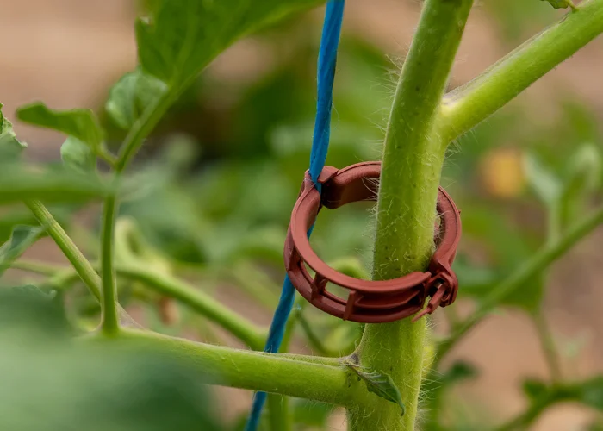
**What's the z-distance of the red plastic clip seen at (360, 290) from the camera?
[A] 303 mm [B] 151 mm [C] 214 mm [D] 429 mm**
[B] 151 mm

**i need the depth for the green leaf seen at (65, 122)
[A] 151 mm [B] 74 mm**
[A] 151 mm

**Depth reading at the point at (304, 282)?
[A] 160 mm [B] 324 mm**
[A] 160 mm

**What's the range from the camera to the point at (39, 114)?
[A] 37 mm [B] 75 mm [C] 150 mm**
[C] 150 mm

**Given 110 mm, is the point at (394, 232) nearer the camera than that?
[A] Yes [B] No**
[B] No

